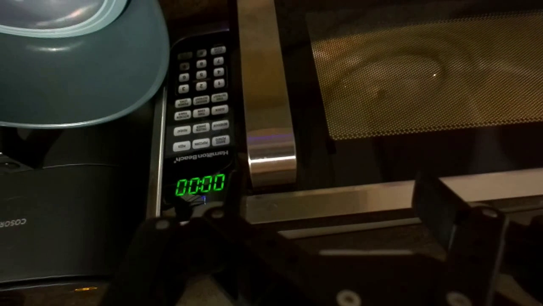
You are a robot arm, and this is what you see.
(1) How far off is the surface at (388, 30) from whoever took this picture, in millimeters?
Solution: approx. 378 millimeters
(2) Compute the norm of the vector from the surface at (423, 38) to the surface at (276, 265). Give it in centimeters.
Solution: approx. 40.5 centimeters
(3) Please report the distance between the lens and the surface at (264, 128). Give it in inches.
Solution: approx. 8.2 inches
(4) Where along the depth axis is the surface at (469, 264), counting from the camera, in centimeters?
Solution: approx. 8.2 centimeters
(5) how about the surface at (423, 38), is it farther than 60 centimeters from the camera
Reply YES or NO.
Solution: NO
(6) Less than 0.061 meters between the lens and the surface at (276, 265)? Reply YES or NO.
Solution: NO
